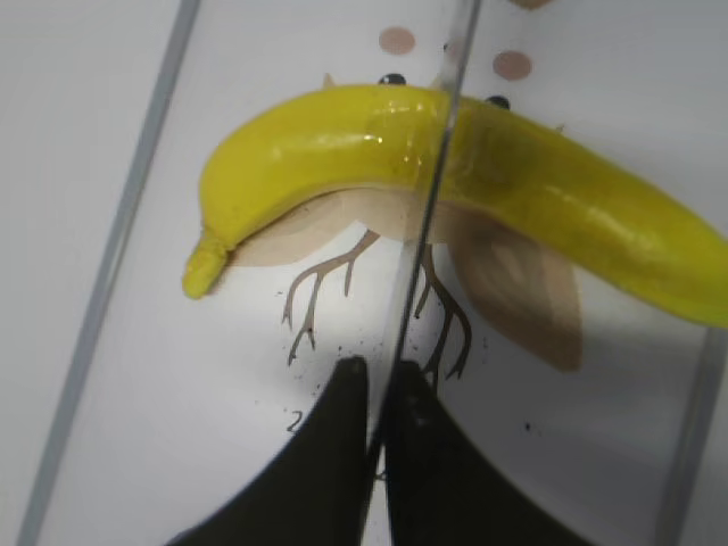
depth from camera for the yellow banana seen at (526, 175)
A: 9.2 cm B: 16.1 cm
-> B: 16.1 cm
